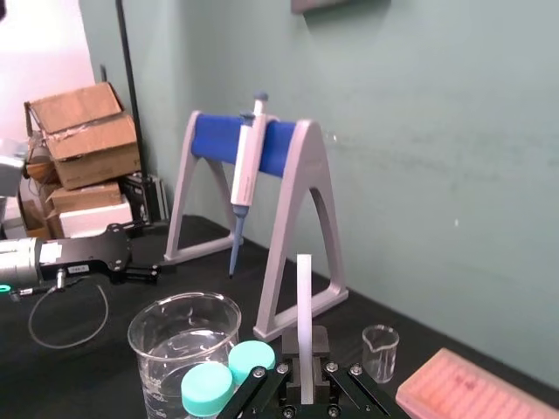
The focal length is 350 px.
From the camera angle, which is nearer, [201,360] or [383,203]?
[201,360]

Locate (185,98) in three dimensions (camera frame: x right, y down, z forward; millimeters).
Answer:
(-388, -466, 1366)

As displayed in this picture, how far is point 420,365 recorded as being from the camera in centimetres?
40.2

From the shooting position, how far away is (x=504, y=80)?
21.77 inches

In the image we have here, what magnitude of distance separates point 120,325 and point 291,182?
12.21 inches

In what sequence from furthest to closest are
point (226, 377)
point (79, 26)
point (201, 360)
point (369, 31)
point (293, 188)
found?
point (79, 26)
point (369, 31)
point (293, 188)
point (201, 360)
point (226, 377)

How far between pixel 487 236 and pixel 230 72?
2.882ft

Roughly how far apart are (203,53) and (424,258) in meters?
0.988

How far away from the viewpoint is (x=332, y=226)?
18.59 inches

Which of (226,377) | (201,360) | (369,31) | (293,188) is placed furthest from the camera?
(369,31)

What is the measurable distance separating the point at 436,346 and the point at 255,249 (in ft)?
1.256

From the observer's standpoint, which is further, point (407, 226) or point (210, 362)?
point (407, 226)

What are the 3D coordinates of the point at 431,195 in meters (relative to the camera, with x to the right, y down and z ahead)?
(0.301, -0.039, 0.693)

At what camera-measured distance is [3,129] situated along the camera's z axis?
206.0 centimetres

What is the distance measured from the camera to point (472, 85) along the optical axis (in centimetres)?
58.8

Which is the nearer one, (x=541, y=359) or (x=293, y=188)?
(x=293, y=188)

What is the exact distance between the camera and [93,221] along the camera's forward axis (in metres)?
1.608

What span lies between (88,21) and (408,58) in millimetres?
2170

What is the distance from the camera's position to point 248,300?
53.1 centimetres

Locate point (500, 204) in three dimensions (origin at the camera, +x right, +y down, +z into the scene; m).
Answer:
(0.383, -0.018, 0.602)

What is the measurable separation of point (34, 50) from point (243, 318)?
238.6 centimetres

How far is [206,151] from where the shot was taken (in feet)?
1.864

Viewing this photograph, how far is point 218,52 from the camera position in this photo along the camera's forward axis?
1.122 meters
